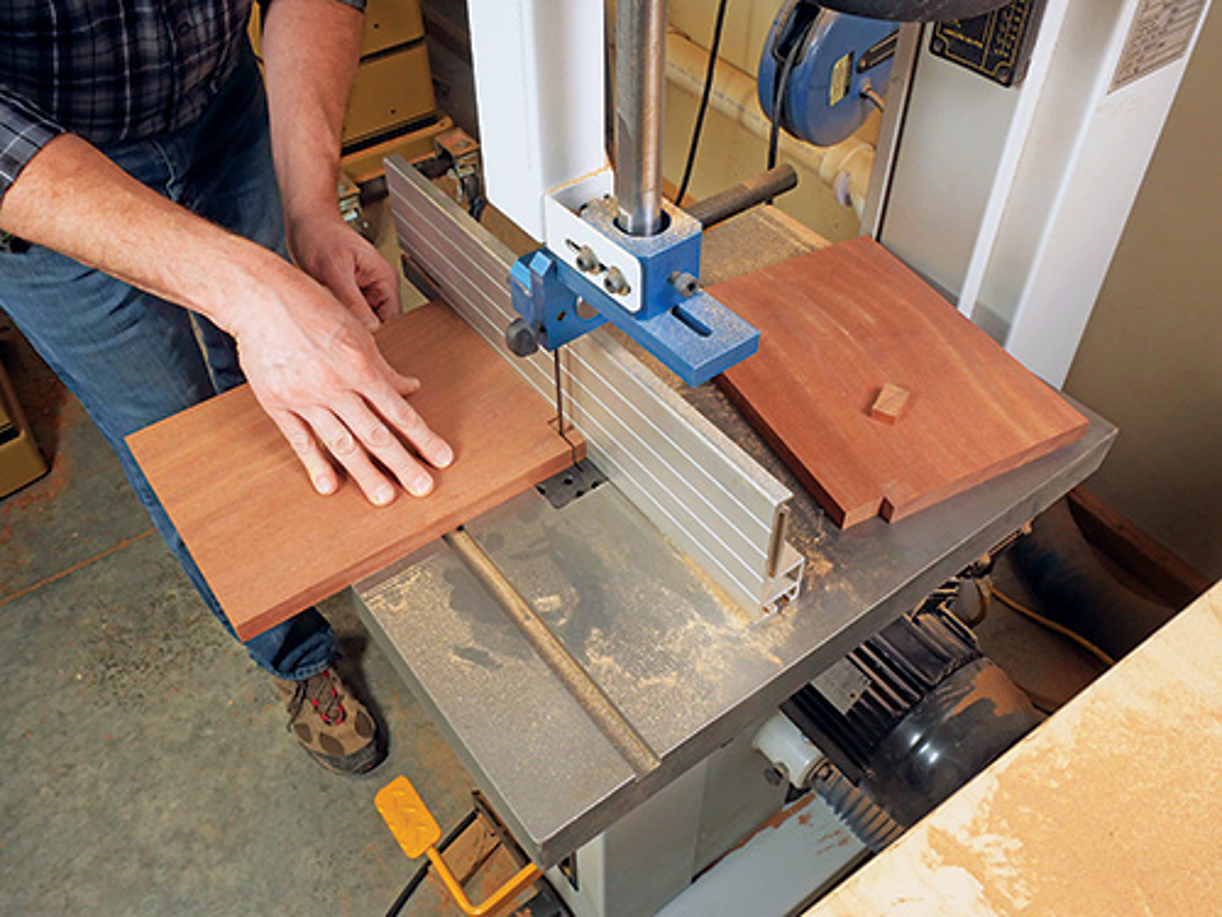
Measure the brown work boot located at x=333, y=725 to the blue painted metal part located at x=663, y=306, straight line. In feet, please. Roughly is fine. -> about 3 feet
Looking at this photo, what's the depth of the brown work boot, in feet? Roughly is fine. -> about 5 feet
